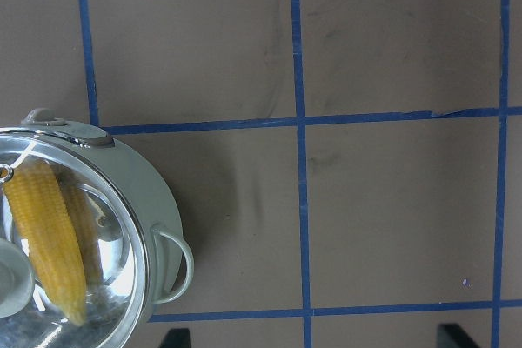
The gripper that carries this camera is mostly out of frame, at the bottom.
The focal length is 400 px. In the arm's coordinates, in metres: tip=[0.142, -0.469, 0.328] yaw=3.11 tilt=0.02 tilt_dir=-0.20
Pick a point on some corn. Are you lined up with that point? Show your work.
Corn: at (36, 200)
Going straight down, the gripper lands at: (297, 209)
Offset right in the picture ≈ -0.257 m
Offset up in the picture ≈ 0.027 m
Picture right, in the arm's axes = (cos(yaw), sin(yaw)) = (cos(3.11), sin(3.11)) = (-1.000, 0.032)
Picture up, in the arm's axes = (-sin(yaw), cos(yaw)) = (-0.032, -1.000)
Move = offset right * picture right + offset up * picture up = -0.257 * (-1.000, 0.032) + 0.027 * (-0.032, -1.000) = (0.256, -0.035) m
Goal = tip + move = (0.142, -0.469) + (0.256, -0.035) = (0.398, -0.504) m
Distance to move = sqrt(0.256^2 + (-0.035)^2) = 0.258 m
Lined up (within 0.02 m)? 0.258 >= 0.02, so no
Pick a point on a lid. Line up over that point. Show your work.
Lid: at (72, 313)
Going straight down, the gripper lands at: (297, 209)
Offset right in the picture ≈ -0.223 m
Offset up in the picture ≈ -0.084 m
Picture right, in the arm's axes = (cos(yaw), sin(yaw)) = (cos(3.11), sin(3.11)) = (-1.000, 0.032)
Picture up, in the arm's axes = (-sin(yaw), cos(yaw)) = (-0.032, -1.000)
Move = offset right * picture right + offset up * picture up = -0.223 * (-1.000, 0.032) + (-0.084) * (-0.032, -1.000) = (0.226, 0.077) m
Goal = tip + move = (0.142, -0.469) + (0.226, 0.077) = (0.368, -0.392) m
Distance to move = sqrt(0.226^2 + 0.077^2) = 0.239 m
Lined up already (within 0.02 m)? 0.239 >= 0.02, so no
